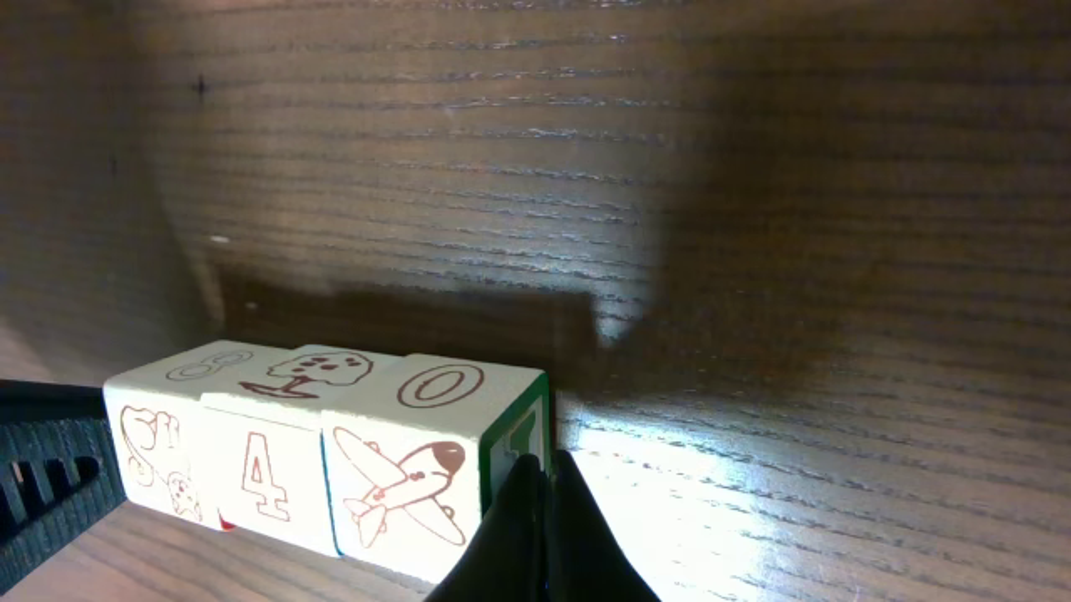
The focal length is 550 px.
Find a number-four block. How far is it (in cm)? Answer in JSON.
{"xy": [246, 418], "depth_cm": 9.6}
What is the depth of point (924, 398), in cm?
8.8
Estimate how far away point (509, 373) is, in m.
0.105
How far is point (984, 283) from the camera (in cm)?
8.2
